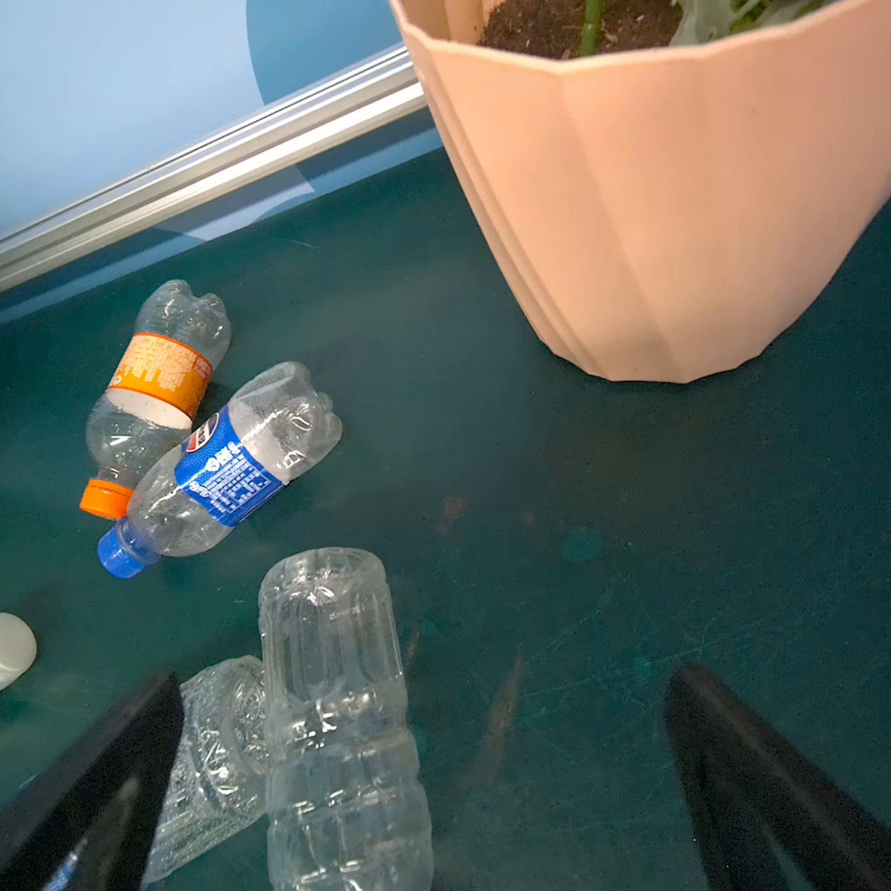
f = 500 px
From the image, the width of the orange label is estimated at 38 millimetres.
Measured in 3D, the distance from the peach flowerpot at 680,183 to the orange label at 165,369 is 309 millimetres.
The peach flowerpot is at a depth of 140 millimetres.
